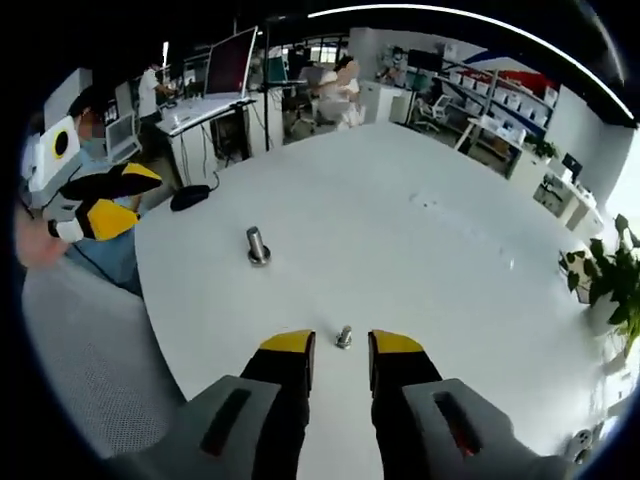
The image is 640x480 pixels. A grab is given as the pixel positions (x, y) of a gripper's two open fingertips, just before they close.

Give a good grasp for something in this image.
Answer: [[239, 252], [275, 241]]

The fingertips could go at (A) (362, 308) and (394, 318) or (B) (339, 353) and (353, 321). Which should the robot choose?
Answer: B

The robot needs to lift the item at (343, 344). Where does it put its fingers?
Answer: [[323, 333], [365, 340]]

